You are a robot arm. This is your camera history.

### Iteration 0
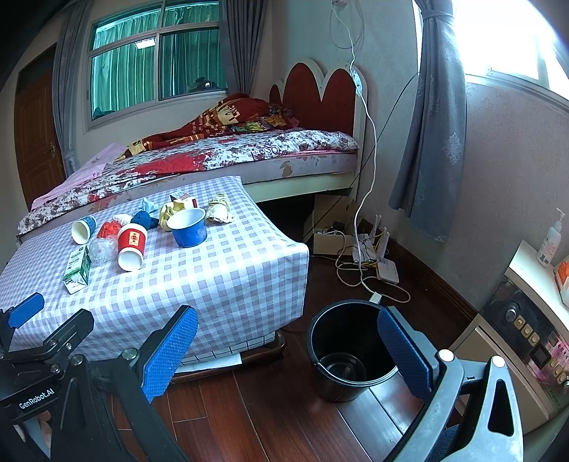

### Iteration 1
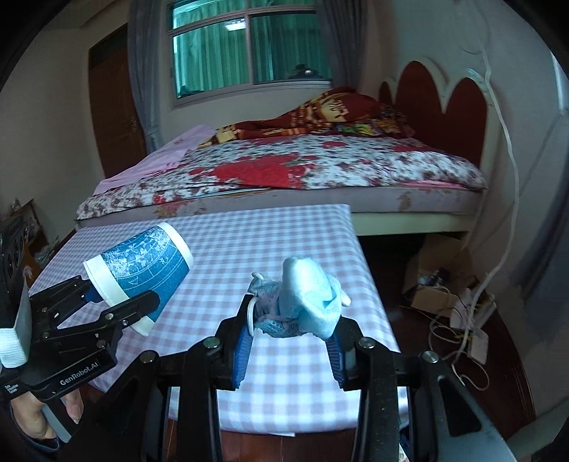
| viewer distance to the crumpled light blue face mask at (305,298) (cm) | 9 |
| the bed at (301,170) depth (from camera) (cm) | 66 |
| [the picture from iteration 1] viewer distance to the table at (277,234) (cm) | 51 |
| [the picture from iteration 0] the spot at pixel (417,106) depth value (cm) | 56 |
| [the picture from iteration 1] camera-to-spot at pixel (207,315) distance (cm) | 34 |
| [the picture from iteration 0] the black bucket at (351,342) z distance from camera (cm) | 60 |
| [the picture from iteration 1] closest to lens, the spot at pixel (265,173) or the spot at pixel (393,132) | spot at pixel (265,173) |
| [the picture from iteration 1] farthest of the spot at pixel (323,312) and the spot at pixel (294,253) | spot at pixel (294,253) |
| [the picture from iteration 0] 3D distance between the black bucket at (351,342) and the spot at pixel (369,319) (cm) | 11 |
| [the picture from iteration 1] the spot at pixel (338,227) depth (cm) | 51 |
